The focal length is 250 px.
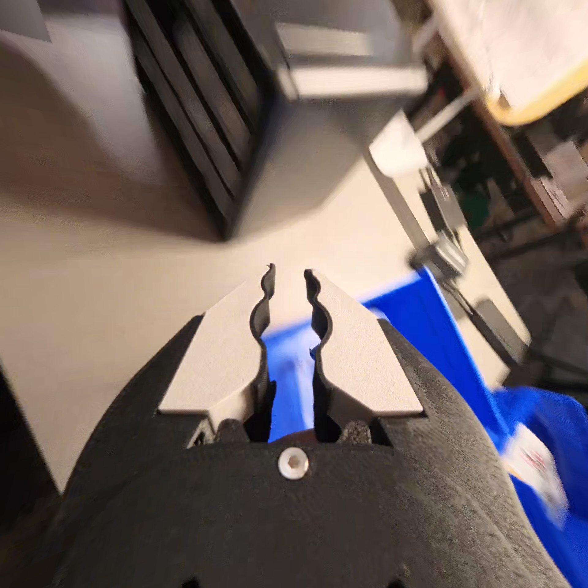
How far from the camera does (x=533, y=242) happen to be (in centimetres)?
140.1

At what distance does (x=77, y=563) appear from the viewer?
0.04m

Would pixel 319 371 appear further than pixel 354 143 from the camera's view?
No

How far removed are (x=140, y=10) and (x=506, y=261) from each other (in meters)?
2.64

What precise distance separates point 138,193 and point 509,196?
173.9cm

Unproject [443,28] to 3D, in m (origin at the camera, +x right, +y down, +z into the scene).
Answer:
(0.256, -0.454, 0.423)

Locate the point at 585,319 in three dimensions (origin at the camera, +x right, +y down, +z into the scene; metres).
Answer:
(2.933, 0.254, 2.483)

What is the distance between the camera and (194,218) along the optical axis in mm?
320

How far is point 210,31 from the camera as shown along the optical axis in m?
0.17

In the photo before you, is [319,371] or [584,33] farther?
[584,33]

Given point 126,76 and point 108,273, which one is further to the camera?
point 126,76

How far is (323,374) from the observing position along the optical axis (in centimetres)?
7.4

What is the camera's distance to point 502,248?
2.11 m

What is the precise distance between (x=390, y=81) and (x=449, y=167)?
7.554 ft

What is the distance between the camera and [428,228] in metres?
0.50

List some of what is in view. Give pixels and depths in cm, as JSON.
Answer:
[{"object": "blue bin", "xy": [429, 334], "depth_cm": 33.6}, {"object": "cabinet", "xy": [203, 120], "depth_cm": 23.6}]

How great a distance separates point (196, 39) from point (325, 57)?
4.34 inches

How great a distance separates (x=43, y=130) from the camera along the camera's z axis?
0.913 feet
